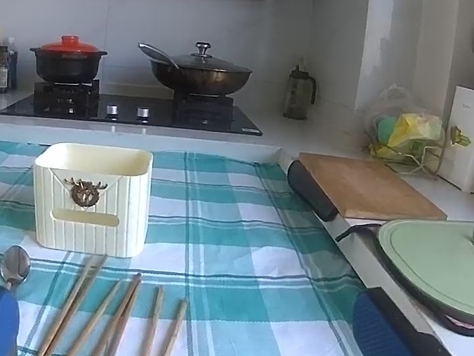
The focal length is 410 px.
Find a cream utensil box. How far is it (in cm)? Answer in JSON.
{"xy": [89, 192], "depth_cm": 53.4}
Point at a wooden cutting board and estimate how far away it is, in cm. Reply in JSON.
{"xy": [363, 189], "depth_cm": 70.4}
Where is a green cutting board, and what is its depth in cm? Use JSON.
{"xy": [437, 258], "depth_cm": 47.8}
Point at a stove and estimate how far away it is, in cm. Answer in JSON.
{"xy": [82, 103], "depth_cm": 121.2}
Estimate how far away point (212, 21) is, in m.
1.472
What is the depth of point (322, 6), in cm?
135.3
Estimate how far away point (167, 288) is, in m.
0.511
